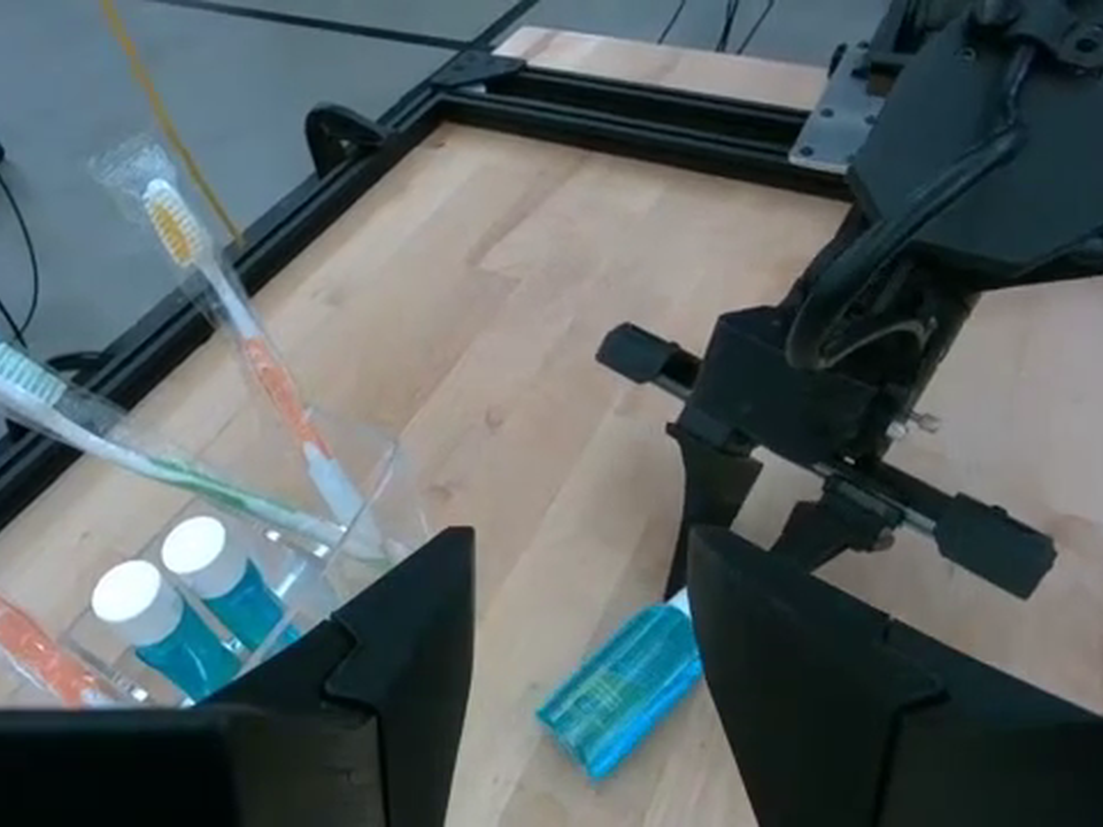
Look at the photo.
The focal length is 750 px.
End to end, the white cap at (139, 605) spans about 29 millimeters.
